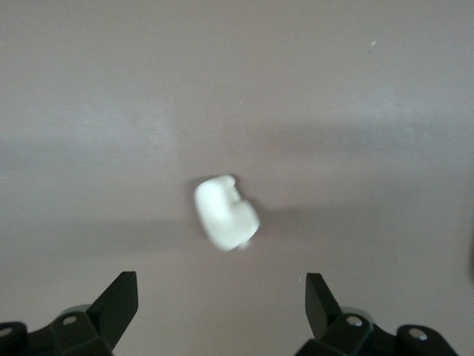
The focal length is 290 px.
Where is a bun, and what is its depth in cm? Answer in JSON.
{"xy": [226, 212], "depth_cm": 28.0}
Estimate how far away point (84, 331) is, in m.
0.101
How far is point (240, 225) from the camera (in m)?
0.282
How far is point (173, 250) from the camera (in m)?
0.290
